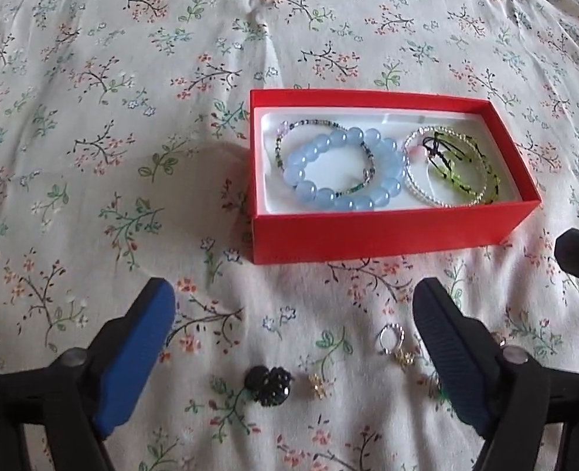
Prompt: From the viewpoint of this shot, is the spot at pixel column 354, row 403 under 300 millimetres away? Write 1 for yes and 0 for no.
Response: 1

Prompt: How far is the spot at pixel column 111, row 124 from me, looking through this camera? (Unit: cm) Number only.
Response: 25.3

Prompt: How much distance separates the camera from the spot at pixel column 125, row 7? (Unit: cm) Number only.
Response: 31.1

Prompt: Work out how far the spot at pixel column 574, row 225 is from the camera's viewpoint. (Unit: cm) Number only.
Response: 24.3

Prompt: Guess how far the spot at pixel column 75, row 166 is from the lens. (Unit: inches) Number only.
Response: 9.2

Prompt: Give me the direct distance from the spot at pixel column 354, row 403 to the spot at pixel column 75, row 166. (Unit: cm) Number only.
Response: 24.9

